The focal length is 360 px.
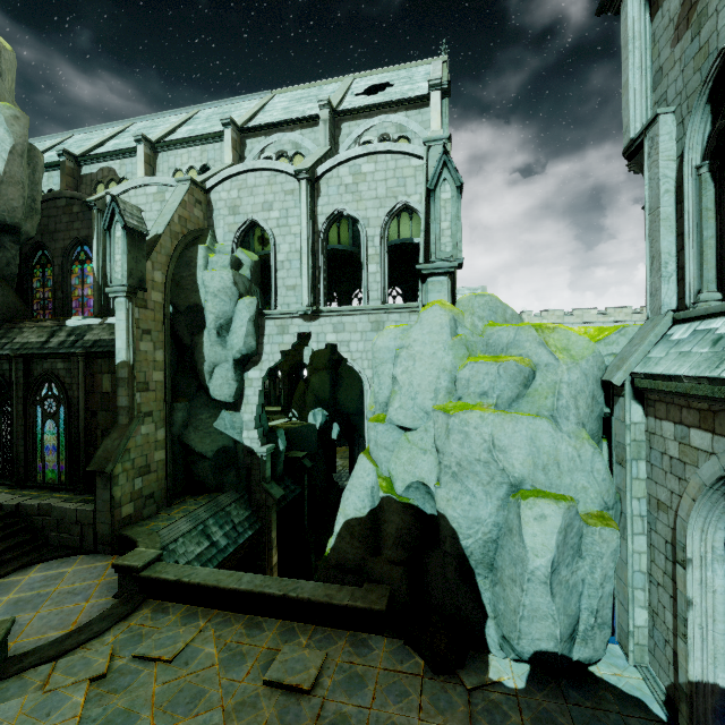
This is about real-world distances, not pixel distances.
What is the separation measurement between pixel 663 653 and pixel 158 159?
1206 inches

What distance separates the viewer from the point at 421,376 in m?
10.0

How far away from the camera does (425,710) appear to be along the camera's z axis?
6.93 m

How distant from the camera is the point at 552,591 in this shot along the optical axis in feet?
22.3

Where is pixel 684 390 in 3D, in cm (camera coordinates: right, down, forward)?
(539, 46, 606)

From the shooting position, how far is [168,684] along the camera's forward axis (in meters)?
7.55

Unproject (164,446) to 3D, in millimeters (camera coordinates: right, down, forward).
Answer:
(-8354, 3567, 15320)

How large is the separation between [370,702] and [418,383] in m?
6.91

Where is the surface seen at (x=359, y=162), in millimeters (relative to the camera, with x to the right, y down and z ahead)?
(-129, -9084, 16469)

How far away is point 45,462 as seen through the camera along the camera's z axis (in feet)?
53.5

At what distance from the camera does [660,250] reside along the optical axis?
7758mm

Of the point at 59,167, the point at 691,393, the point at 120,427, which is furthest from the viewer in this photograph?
the point at 59,167

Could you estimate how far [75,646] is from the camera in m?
8.58

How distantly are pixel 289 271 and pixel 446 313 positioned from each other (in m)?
9.76

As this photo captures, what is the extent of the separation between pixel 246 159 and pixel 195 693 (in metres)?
23.8

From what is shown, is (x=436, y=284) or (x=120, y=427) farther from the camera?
(x=120, y=427)

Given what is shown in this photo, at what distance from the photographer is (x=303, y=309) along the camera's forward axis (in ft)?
53.6

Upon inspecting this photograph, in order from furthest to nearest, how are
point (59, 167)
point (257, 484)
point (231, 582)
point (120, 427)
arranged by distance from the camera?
point (59, 167), point (257, 484), point (120, 427), point (231, 582)

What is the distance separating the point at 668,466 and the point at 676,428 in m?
0.81

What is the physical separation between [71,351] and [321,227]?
11787 mm

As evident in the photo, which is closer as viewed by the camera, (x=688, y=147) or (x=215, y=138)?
(x=688, y=147)

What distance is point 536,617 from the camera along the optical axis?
698cm

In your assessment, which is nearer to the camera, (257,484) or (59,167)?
(257,484)
